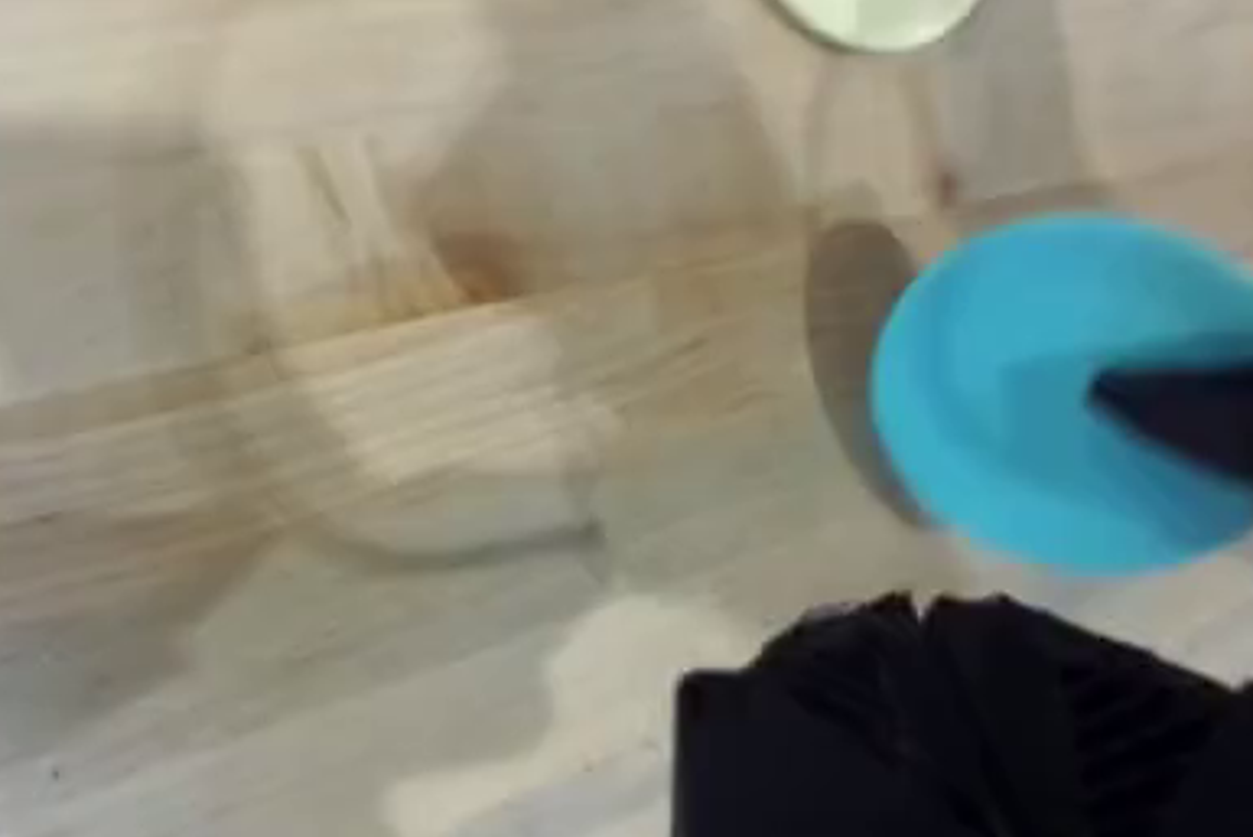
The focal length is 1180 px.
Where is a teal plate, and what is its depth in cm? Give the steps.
Location: (1049, 379)
Edge pixels: (1040, 562), (1114, 218)
Size in pixels = sqrt((1114 - 1040)**2 + (562 - 218)**2) = 352 px
Actual size ~ 9.6 cm
Depth = focal length * actual size / size in pixels = 1180 * 9.6 / 352 = 32.2 cm
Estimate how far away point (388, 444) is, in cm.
30.6
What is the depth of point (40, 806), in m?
0.277
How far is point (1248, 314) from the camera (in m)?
0.290
